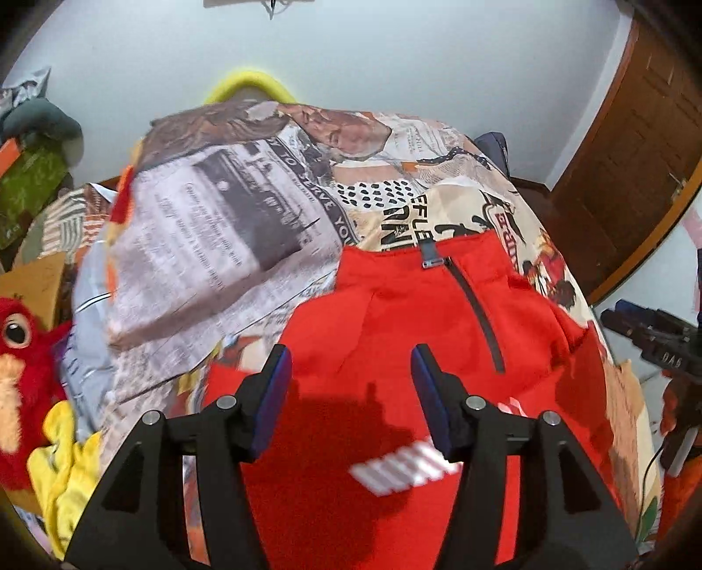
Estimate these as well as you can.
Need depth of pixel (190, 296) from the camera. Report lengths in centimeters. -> The range from the camera to pixel (190, 296) is 22.1 centimetres.
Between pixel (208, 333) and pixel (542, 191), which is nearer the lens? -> In the depth comparison of pixel (542, 191) and pixel (208, 333), the closer one is pixel (208, 333).
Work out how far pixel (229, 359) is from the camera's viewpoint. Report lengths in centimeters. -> Pixel (229, 359) appears at a camera distance of 24.1 centimetres.
